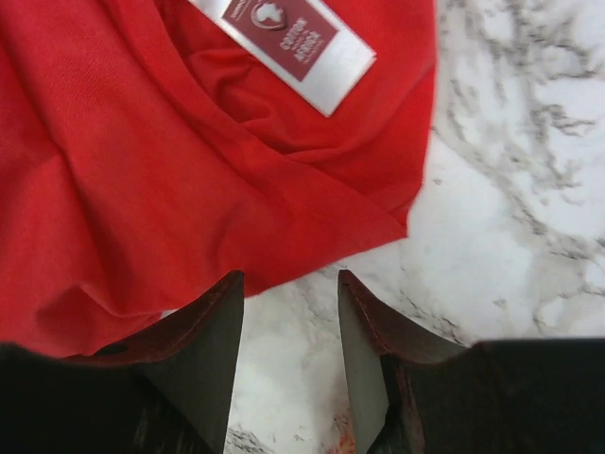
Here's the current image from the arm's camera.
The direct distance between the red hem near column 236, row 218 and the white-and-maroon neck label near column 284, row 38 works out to 8.1 cm.
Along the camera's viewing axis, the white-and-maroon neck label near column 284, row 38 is 15.6 cm out.
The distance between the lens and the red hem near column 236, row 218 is 17.6 cm.
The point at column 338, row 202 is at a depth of 17.8 cm.
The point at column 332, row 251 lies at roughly 18.6 cm from the camera.
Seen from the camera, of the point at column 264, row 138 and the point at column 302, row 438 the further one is the point at column 302, row 438.
